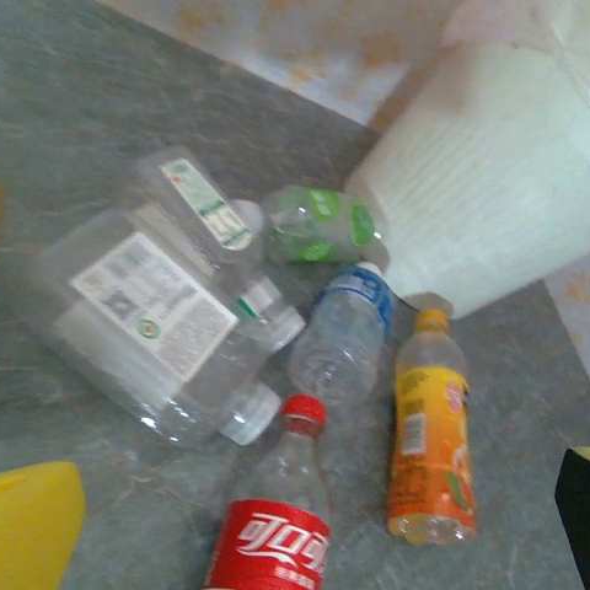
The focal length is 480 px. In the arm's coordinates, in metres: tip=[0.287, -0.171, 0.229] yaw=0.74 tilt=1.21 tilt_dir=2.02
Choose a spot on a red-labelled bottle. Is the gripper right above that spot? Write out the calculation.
Red-labelled bottle: pixel (274, 527)
Where the gripper would land: (56, 589)
Error right in the picture: about 0.087 m
Error up in the picture: about 0.029 m
Picture right, in the arm's axes = (cos(yaw), sin(yaw)) = (cos(0.74), sin(0.74)) = (0.738, 0.674)
Picture up, in the arm's axes = (-sin(yaw), cos(yaw)) = (-0.674, 0.738)
Move = error right * picture right + error up * picture up = 0.087 * (0.738, 0.674) + 0.029 * (-0.674, 0.738) = (0.045, 0.080) m
New position = tip + move = (0.287, -0.171) + (0.045, 0.080) = (0.332, -0.091) m
Length of the move = sqrt(0.045^2 + 0.080^2) = 0.092 m
Lined up (within 0.02 m)? 0.092 >= 0.02, so no
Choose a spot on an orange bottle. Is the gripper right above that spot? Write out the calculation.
Orange bottle: pixel (428, 436)
Where the gripper would land: (56, 589)
Error right in the picture: about 0.221 m
Error up in the picture: about 0.111 m
Picture right, in the arm's axes = (cos(yaw), sin(yaw)) = (cos(0.74), sin(0.74)) = (0.738, 0.674)
Picture up, in the arm's axes = (-sin(yaw), cos(yaw)) = (-0.674, 0.738)
Move = error right * picture right + error up * picture up = 0.221 * (0.738, 0.674) + 0.111 * (-0.674, 0.738) = (0.088, 0.231) m
New position = tip + move = (0.287, -0.171) + (0.088, 0.231) = (0.375, 0.060) m
Length of the move = sqrt(0.088^2 + 0.231^2) = 0.247 m
Lined up (within 0.02 m)? 0.247 >= 0.02, so no
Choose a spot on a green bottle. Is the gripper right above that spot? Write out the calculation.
Green bottle: pixel (316, 224)
Where the gripper would land: (56, 589)
Error right in the picture: about 0.114 m
Error up in the picture: about 0.271 m
Picture right, in the arm's axes = (cos(yaw), sin(yaw)) = (cos(0.74), sin(0.74)) = (0.738, 0.674)
Picture up, in the arm's axes = (-sin(yaw), cos(yaw)) = (-0.674, 0.738)
Move = error right * picture right + error up * picture up = 0.114 * (0.738, 0.674) + 0.271 * (-0.674, 0.738) = (-0.099, 0.277) m
New position = tip + move = (0.287, -0.171) + (-0.099, 0.277) = (0.188, 0.106) m
Length of the move = sqrt((-0.099)^2 + 0.277^2) = 0.294 m
Lined up (within 0.02 m)? 0.294 >= 0.02, so no
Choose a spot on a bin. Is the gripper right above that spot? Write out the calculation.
Bin: pixel (502, 209)
Where the gripper would land: (56, 589)
Error right in the picture: about 0.238 m
Error up in the picture: about 0.281 m
Picture right, in the arm's axes = (cos(yaw), sin(yaw)) = (cos(0.74), sin(0.74)) = (0.738, 0.674)
Picture up, in the arm's axes = (-sin(yaw), cos(yaw)) = (-0.674, 0.738)
Move = error right * picture right + error up * picture up = 0.238 * (0.738, 0.674) + 0.281 * (-0.674, 0.738) = (-0.014, 0.368) m
New position = tip + move = (0.287, -0.171) + (-0.014, 0.368) = (0.273, 0.197) m
Length of the move = sqrt((-0.014)^2 + 0.368^2) = 0.368 m
Lined up (within 0.02 m)? 0.368 >= 0.02, so no
